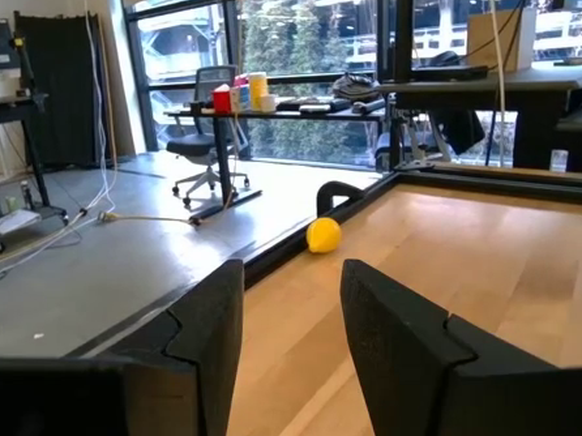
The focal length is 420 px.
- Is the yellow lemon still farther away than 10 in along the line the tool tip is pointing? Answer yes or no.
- Yes
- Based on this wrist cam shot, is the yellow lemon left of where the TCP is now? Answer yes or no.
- No
